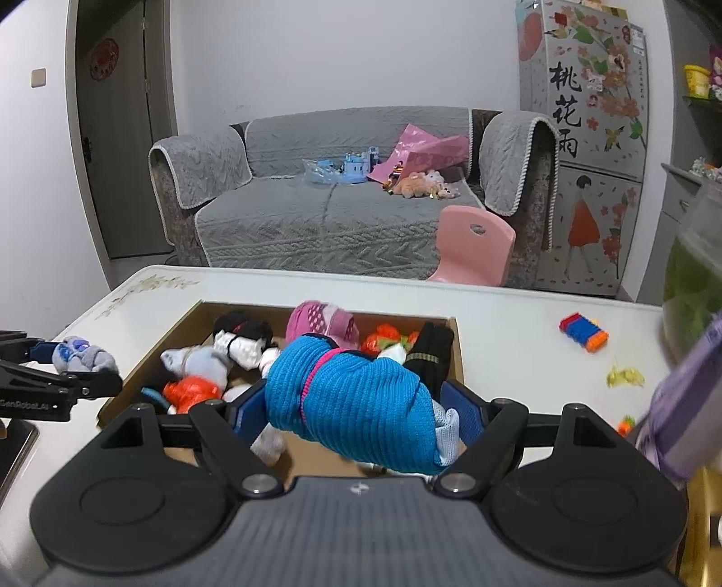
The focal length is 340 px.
What is the distance between the camera and the red-blue-orange toy block? If something is missing from the image, reply 'null'.

36.5 centimetres from the camera.

Tell me how far it is between the point at [353, 407] and the point at [454, 307].

roughly 37.6 centimetres

At which pixel can you see the yellow scrap, and how far away, in centimeters? If something is missing from the image, reply 'null'.

[624, 375], 30.1 centimetres

Camera-to-point at [497, 105] range?

The point at [497, 105] sits about 135.1 centimetres away.

